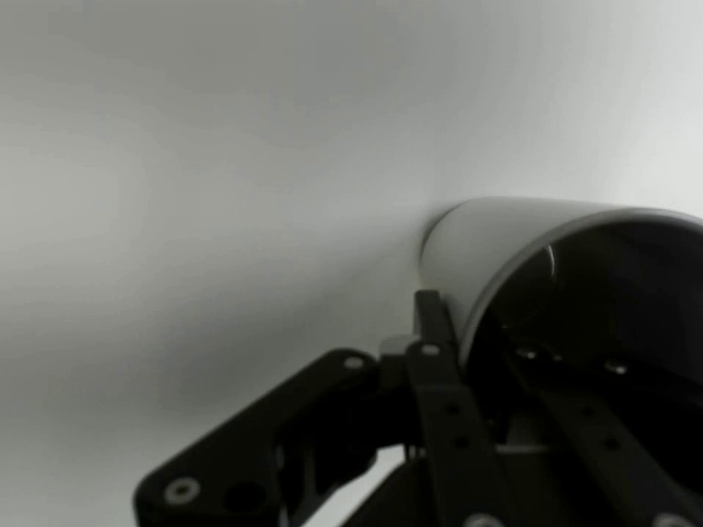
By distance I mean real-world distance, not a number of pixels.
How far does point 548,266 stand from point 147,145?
0.193 metres

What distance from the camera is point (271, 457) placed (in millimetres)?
92

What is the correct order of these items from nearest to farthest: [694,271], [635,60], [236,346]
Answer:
1. [694,271]
2. [635,60]
3. [236,346]

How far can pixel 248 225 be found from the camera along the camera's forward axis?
25.5 cm

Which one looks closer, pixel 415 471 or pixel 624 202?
pixel 415 471

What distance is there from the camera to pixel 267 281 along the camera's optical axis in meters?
0.259

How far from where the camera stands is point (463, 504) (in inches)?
2.87

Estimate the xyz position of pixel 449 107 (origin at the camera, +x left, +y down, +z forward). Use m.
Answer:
(-0.043, -0.070, 0.239)

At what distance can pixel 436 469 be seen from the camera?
0.082 meters

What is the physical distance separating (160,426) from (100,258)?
0.091 meters

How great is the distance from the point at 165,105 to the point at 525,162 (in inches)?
6.50

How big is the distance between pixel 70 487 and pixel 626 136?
0.329m

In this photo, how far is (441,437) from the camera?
90 millimetres

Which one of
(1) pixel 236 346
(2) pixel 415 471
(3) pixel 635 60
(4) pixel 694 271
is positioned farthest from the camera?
(1) pixel 236 346

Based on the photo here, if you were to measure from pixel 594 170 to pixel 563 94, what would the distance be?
3.6 centimetres

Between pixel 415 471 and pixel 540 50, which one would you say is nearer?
pixel 415 471

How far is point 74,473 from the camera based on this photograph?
288mm

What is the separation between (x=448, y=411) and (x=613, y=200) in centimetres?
18.4

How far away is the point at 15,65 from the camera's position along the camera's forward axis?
0.811 ft

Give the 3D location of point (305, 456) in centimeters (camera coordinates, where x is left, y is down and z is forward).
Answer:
(0.9, 3.8, 10.5)

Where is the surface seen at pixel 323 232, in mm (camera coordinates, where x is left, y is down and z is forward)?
(13, -15, 253)

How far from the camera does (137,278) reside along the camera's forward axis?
26.3 cm
